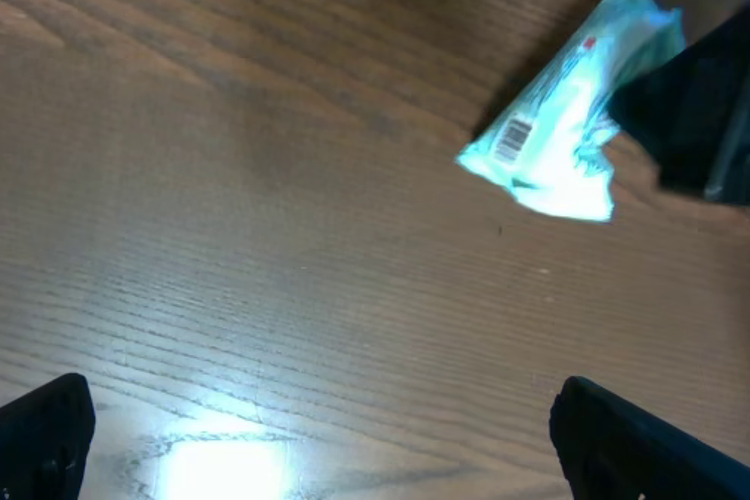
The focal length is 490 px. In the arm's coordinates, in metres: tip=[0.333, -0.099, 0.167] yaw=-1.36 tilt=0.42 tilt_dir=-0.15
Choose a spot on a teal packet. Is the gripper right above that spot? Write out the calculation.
Teal packet: pixel (536, 154)
Where the gripper would land: (268, 272)
Error right in the picture ~ 0.134 m
Error up in the picture ~ 0.065 m
Picture right, in the arm's axes = (cos(yaw), sin(yaw)) = (cos(-1.36), sin(-1.36)) = (0.209, -0.978)
Picture up, in the arm's axes = (-sin(yaw), cos(yaw)) = (0.978, 0.209)
Move = error right * picture right + error up * picture up = 0.134 * (0.209, -0.978) + 0.065 * (0.978, 0.209) = (0.092, -0.117) m
New position = tip + move = (0.333, -0.099) + (0.092, -0.117) = (0.425, -0.216) m
Length of the move = sqrt(0.092**2 + (-0.117)**2) = 0.149 m
Lined up (within 0.02 m)? 0.149 >= 0.02, so no
